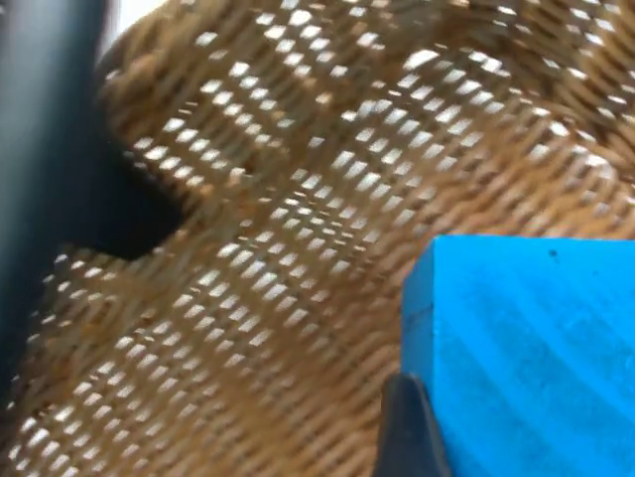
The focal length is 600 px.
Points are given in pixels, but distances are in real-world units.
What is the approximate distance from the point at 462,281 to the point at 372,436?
0.107 metres

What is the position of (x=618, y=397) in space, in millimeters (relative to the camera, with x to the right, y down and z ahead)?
(48, 22, 97)

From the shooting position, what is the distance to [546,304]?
10.3cm

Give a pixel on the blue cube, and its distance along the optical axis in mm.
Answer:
[535, 348], 101 mm

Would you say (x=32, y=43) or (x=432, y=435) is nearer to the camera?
(x=432, y=435)

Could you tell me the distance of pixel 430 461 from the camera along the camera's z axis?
85 millimetres

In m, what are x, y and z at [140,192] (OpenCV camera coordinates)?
(-0.047, -0.017, 0.162)

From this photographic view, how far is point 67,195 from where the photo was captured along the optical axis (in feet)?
0.490

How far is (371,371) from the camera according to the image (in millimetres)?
200

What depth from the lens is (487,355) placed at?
10.2 centimetres

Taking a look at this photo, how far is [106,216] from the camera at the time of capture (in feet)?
0.524

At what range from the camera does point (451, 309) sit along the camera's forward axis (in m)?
0.105

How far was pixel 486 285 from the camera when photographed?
0.345ft

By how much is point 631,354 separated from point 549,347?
12mm

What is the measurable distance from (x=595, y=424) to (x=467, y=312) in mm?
26
